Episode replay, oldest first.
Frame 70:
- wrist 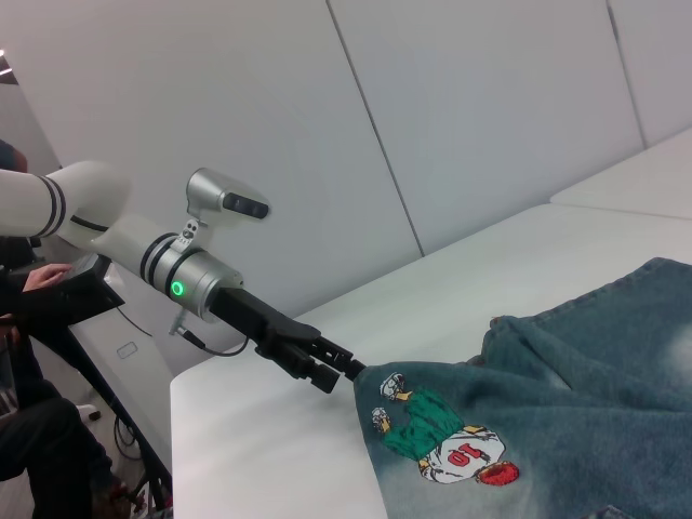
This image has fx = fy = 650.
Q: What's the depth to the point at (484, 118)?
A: approx. 934 mm
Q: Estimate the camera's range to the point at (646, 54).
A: approx. 964 mm
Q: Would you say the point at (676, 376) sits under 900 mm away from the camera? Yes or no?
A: yes
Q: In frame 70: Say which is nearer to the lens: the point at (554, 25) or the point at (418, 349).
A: the point at (418, 349)
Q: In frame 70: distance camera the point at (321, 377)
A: approx. 569 mm
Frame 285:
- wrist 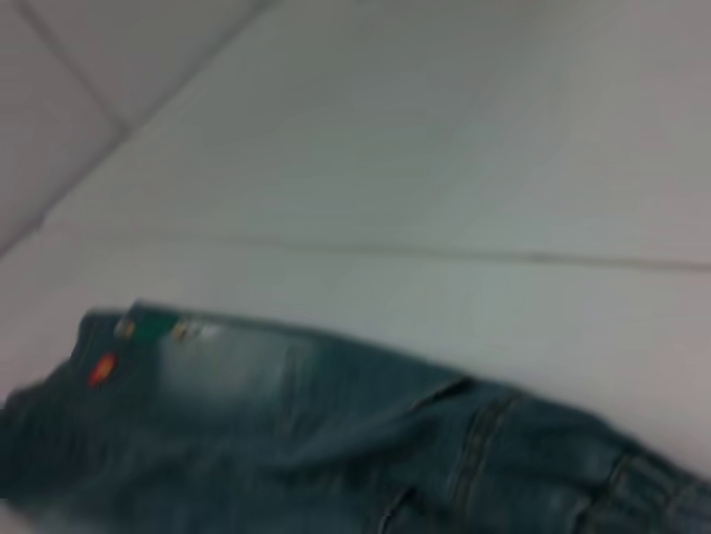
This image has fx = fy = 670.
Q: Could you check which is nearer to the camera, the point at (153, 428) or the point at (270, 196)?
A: the point at (153, 428)
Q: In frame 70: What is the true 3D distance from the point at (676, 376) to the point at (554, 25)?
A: approx. 622 mm
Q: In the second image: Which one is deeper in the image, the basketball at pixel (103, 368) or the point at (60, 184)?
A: the point at (60, 184)
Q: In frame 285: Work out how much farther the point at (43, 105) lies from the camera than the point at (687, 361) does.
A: approx. 531 mm
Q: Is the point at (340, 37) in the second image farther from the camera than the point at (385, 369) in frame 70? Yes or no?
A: yes
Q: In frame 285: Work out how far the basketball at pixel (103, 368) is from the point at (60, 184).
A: approx. 449 mm
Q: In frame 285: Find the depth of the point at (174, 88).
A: approx. 1012 mm
